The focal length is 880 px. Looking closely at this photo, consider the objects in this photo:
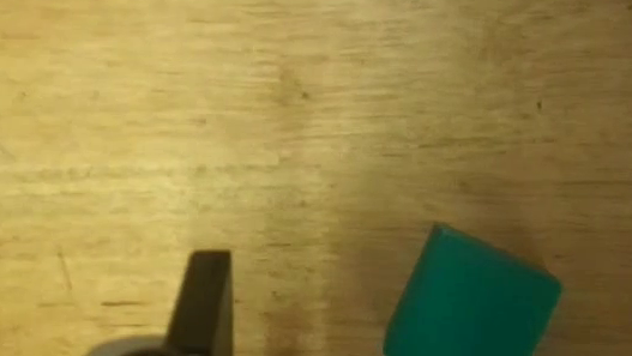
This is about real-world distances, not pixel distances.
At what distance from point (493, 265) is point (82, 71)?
0.123 metres

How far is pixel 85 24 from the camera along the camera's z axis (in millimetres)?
243

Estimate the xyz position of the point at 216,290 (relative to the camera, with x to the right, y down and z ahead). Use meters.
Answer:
(-0.016, 0.018, 0.139)

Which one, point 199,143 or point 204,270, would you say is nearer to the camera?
point 204,270

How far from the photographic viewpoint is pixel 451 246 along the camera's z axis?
210mm

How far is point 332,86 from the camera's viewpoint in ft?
0.774

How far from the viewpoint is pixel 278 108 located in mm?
238

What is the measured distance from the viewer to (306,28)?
0.775 ft

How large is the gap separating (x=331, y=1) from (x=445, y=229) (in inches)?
2.67

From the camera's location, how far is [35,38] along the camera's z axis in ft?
0.804

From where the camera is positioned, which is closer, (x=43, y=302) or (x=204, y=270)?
(x=204, y=270)

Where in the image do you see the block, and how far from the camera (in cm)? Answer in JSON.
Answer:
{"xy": [471, 318], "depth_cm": 20.9}

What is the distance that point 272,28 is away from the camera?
9.34 inches

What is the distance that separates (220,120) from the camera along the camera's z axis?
0.787ft

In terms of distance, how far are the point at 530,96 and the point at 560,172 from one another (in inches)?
0.83

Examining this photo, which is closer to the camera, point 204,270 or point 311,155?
point 204,270

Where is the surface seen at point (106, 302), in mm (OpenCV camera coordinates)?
(-59, 35, 246)

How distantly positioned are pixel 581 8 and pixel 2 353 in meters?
0.184
